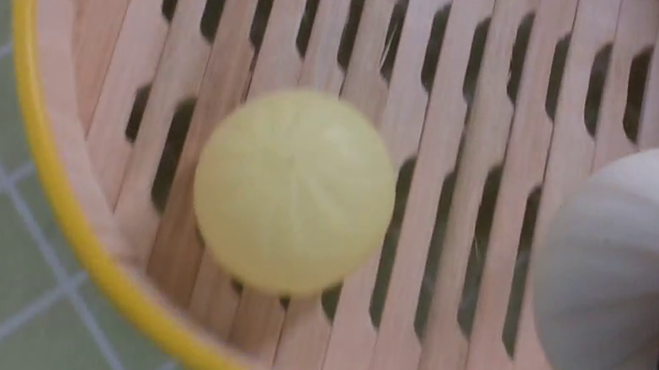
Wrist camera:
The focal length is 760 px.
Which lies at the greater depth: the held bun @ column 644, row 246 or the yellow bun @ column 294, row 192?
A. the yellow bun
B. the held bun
A
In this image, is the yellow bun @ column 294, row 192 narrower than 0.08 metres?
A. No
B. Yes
B
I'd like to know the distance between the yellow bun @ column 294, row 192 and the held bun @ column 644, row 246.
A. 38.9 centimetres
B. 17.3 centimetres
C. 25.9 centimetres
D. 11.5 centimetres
D
